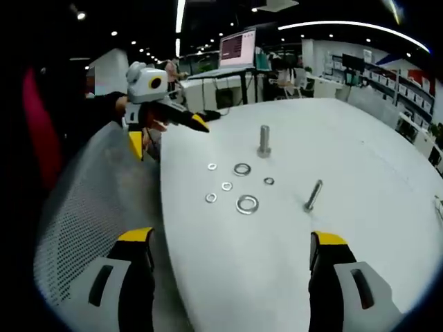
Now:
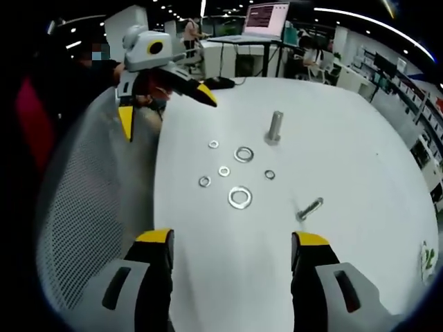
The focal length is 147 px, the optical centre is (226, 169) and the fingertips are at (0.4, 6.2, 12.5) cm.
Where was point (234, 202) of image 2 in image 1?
[242, 209]
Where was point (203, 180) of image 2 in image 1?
[209, 197]
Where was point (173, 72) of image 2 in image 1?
[169, 105]
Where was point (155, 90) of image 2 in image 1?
[153, 123]
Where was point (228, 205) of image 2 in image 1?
[237, 212]
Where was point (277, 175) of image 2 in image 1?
[276, 180]
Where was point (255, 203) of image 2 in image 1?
[262, 206]
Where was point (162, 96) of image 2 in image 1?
[159, 128]
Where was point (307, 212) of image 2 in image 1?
[312, 200]
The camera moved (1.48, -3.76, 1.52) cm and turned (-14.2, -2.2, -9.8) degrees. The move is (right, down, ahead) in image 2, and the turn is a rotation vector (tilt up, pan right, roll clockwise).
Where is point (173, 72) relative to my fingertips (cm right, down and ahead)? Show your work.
In image 1: (169, 105)
Lens distortion: too large to triangulate
Depth ≈ 19.9 cm
Right of the camera ≈ -9.1 cm
Down from the camera ≈ -16.6 cm
Offset = (right, down, depth) - fingertips = (-9.1, -16.6, 19.9) - (0.4, 6.2, 12.5) = (-9.5, -22.8, 7.4) cm
Between the fingers? no
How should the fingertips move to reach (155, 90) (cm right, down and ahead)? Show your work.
In image 1: (153, 123)
Lens distortion: too large to triangulate
Depth ≈ 22.1 cm
Right of the camera ≈ -13.3 cm
Down from the camera ≈ -14.5 cm
Offset = (right, down, depth) - fingertips = (-13.3, -14.5, 22.1) - (0.4, 6.2, 12.5) = (-13.7, -20.7, 9.6) cm
Between the fingers? no
